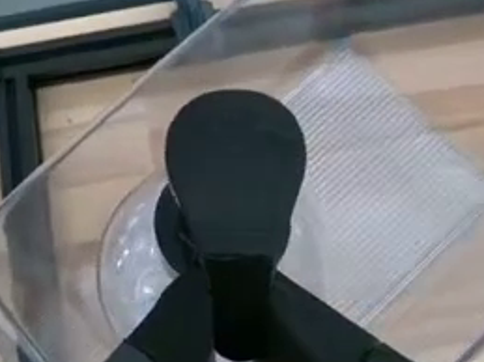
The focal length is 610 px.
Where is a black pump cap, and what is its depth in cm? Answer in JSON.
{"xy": [230, 172], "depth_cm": 9.3}
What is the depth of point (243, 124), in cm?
9.7
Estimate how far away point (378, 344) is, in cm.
7.5
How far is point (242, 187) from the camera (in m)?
0.092
